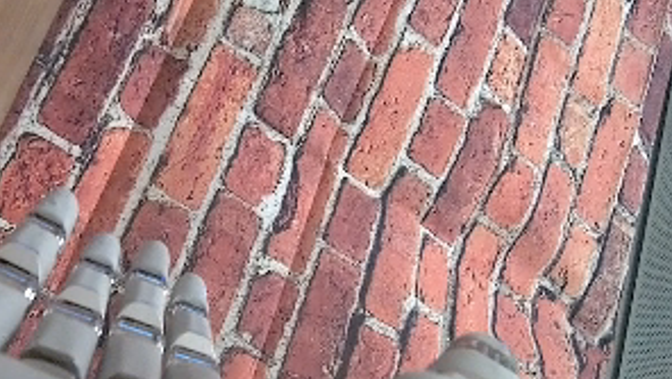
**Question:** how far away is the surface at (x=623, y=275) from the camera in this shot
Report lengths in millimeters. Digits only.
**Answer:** 865

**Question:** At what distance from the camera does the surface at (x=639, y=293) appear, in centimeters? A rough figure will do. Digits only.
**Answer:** 154

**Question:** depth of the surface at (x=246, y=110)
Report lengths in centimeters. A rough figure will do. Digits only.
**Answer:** 58

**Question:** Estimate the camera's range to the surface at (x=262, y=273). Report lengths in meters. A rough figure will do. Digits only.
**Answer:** 0.55

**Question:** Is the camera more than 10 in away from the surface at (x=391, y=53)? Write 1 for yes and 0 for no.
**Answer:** 1

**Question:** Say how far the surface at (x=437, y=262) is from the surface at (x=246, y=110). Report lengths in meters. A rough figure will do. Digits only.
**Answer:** 0.30

